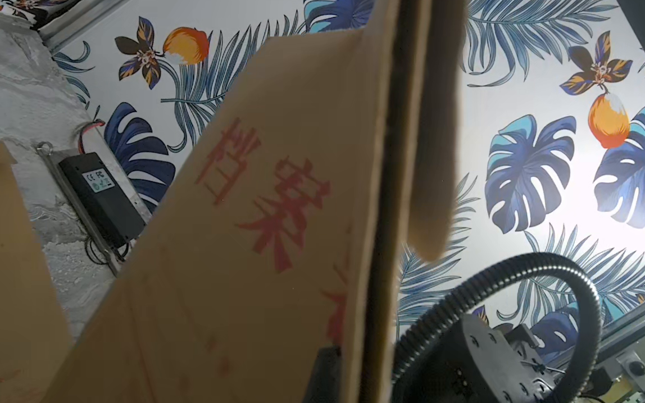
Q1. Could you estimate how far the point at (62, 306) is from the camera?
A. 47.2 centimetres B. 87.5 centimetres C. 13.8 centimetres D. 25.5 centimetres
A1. A

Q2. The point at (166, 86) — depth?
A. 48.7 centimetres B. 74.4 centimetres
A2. B

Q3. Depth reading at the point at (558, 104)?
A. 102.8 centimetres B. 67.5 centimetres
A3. B

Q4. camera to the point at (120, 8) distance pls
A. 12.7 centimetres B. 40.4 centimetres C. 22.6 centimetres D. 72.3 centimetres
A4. D

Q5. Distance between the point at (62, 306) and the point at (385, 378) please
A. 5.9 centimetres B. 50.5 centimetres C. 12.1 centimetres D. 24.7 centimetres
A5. B

